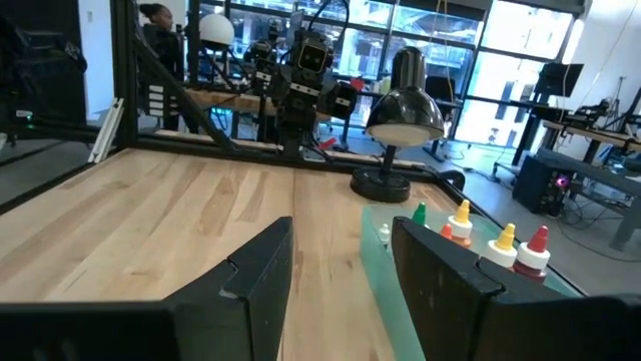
Question: How far to the left or right of where the gripper is pointing is the translucent green tray at (379,215)?
Answer: Right by 7.0cm.

Question: how much sideways and how much vertical for the gripper to target the red bottle at (533,256)
Answer: Right by 19.9cm and down by 12.7cm.

Question: Along the approach direction, how far must the gripper still advance to reach the red bottle at (533,256)?
Answer: 17.7cm.

Question: Give the along-axis distance from the fingertip plane to the translucent green tray at (379,215).
Answer: 30.7cm.

